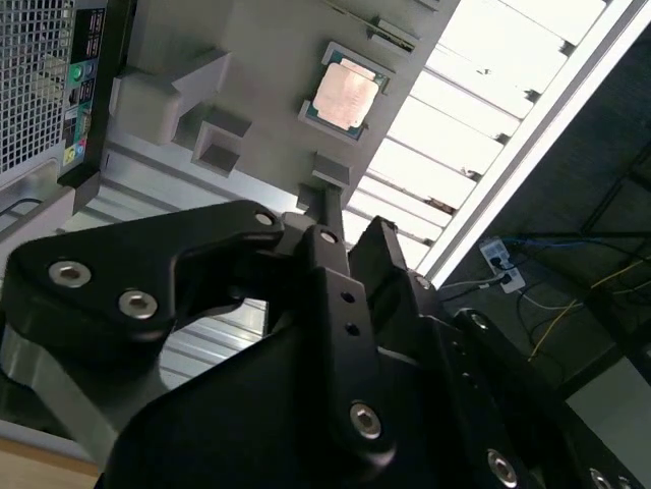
How far is the point at <200, 185> from where the picture was taken, in metres? Format: JSON
Answer:
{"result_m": 0.384}
How far is the point at <618, 352> beyond the point at <255, 276> as seen from the camera, in metres? Format: JSON
Answer:
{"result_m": 1.443}
need distance the point at <271, 465> to the point at <255, 276>
I need it in metres. Format: JSON
Answer:
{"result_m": 0.055}
In terms of distance from the camera, does the point at <155, 282> exceed the point at <199, 72>? Format: JSON
Answer:
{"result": false}
How far into the scene is the point at <271, 465>, counting from the camera, in metres? Format: JSON
Answer:
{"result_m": 0.058}
How far away from the viewer does the point at <152, 268> sit, in metres? Format: JSON
Answer:
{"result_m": 0.077}
